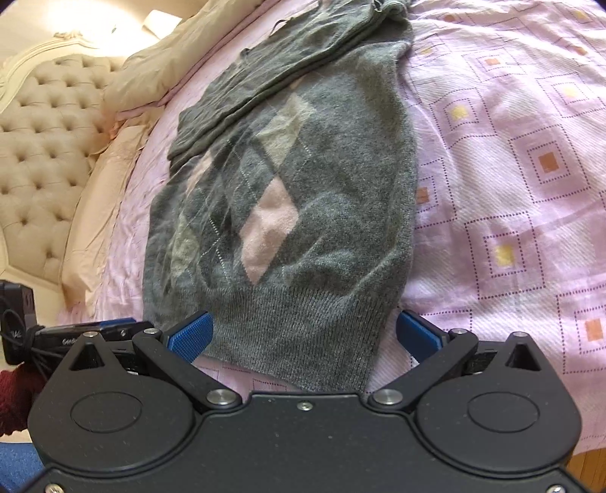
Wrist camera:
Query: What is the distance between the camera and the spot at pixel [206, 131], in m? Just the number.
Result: 0.353
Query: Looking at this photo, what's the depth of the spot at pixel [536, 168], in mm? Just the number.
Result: 107
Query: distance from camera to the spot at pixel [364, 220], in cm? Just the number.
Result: 16.3
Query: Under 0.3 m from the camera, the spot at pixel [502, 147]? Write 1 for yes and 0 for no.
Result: 1
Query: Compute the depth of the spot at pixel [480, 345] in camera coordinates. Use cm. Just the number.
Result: 7.9
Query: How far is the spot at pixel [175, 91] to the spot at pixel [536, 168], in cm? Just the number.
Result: 99.6
